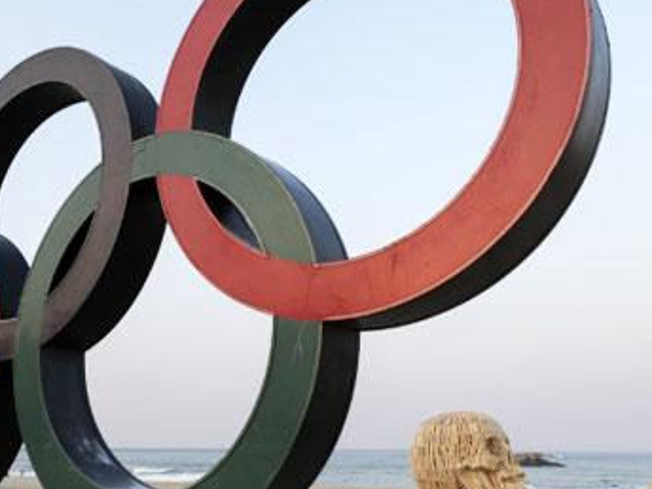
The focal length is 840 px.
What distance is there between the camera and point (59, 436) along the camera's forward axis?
5940mm

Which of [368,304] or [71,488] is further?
[71,488]

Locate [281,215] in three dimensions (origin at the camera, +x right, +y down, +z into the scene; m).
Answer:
(-0.28, -0.18, 5.11)

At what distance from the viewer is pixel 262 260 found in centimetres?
515

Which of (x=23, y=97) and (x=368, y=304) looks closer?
(x=368, y=304)

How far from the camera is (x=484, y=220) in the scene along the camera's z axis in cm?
443

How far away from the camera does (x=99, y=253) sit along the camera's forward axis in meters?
5.99

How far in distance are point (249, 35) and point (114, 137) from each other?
4.30 feet

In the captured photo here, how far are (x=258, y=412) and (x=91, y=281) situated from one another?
5.65 ft

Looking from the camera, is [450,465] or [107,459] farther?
[450,465]

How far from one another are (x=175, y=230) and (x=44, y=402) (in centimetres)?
171

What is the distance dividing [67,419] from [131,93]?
100 inches

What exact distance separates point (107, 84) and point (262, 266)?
7.51 feet

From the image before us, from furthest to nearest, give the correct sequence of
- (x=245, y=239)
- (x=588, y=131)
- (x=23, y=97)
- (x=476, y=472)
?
(x=476, y=472) > (x=23, y=97) > (x=245, y=239) > (x=588, y=131)

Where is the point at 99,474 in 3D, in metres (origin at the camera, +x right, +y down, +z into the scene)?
(-1.62, 1.65, 5.85)

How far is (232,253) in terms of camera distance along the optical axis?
5.27 metres

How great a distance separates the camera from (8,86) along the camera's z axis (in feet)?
23.3

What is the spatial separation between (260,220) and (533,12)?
1.93 meters

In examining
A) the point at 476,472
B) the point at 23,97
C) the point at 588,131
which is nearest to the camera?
the point at 588,131

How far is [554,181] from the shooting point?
4.32m

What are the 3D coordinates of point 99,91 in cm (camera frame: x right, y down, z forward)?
(-179, -121, 643)

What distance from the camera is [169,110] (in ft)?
19.4

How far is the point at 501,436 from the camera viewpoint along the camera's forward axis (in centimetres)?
2382
